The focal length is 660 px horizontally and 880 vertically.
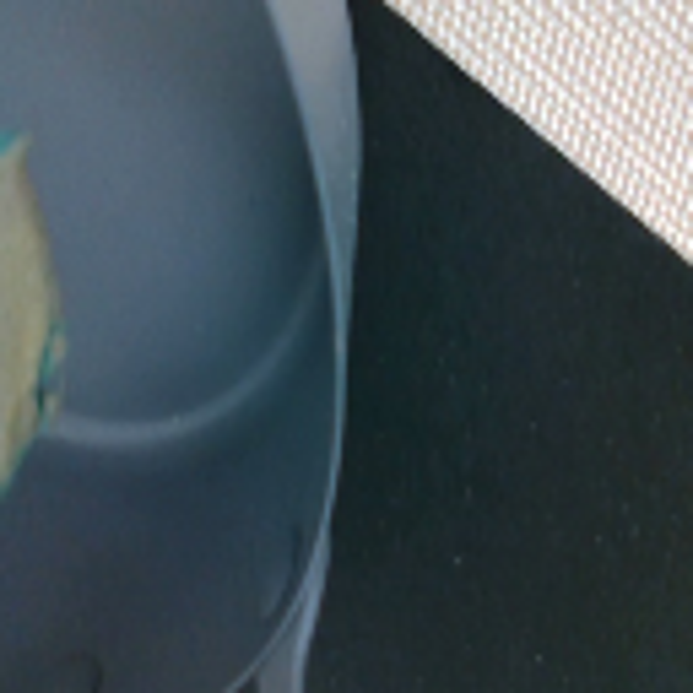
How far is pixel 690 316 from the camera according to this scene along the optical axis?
0.466ft

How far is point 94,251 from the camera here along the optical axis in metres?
0.12

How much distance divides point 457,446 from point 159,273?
7.0 centimetres

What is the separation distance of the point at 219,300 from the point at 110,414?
0.03 meters

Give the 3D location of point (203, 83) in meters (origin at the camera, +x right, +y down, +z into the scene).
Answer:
(-0.024, -0.034, 0.112)

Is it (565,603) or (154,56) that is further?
(565,603)

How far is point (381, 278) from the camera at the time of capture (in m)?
0.13

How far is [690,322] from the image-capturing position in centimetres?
14.2

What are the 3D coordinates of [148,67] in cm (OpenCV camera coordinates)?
(-3.3, -3.6, 11.2)

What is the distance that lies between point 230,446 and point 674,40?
0.10 m

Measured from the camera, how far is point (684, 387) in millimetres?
148

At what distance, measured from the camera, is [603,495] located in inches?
6.17

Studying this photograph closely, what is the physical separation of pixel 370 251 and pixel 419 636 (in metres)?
0.08

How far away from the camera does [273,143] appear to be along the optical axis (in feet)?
0.38

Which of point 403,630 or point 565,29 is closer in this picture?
point 565,29

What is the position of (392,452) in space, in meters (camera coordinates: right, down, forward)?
(0.010, 0.016, 0.146)

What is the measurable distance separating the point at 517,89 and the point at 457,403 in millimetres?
50

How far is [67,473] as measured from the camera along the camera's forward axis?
127 mm

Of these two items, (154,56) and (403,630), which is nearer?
(154,56)

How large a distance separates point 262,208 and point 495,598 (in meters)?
0.10

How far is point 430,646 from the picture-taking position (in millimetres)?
168
